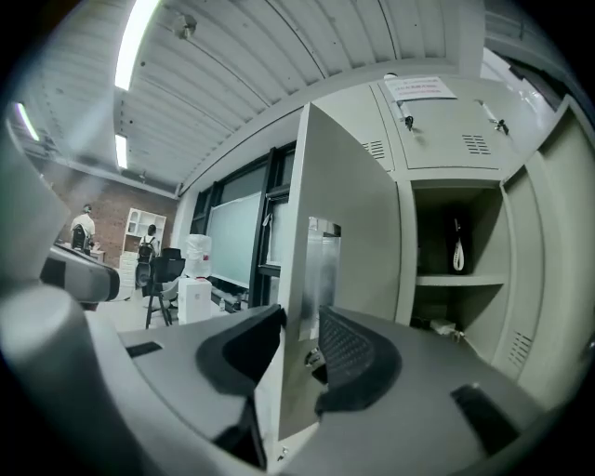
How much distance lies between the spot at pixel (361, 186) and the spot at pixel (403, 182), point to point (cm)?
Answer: 20
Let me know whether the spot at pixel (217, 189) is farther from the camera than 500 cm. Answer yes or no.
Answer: No.
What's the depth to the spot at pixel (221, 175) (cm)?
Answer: 243
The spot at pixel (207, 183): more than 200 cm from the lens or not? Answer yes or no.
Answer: Yes.
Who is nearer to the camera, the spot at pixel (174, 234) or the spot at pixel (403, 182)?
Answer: spot at pixel (403, 182)
